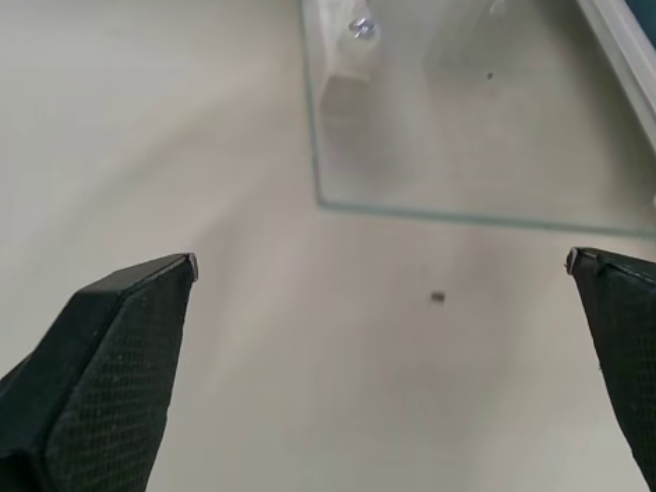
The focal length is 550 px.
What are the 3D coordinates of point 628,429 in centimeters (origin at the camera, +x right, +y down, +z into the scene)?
(4.5, 2.8, 8.1)

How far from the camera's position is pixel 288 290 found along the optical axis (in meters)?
0.170

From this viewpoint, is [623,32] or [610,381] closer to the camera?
[610,381]

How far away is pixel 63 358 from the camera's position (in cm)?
6.6

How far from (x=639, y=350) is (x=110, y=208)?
0.149 meters

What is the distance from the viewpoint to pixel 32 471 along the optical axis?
0.190ft

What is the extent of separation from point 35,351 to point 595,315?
0.276 feet

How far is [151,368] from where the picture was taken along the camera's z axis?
8.3cm

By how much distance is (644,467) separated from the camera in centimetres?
7.7

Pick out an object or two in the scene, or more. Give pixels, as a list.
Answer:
- lowered door (480, 127)

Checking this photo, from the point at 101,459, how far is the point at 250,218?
0.120m

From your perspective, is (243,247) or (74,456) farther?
(243,247)

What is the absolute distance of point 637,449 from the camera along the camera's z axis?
7.8cm

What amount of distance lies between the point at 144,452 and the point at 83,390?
0.065 feet

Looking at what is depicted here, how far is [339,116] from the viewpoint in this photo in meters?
0.215

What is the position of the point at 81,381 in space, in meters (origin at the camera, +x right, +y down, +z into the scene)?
(-0.028, 0.015, 0.064)

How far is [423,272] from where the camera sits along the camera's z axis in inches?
7.21

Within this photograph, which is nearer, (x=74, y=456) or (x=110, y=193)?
(x=74, y=456)
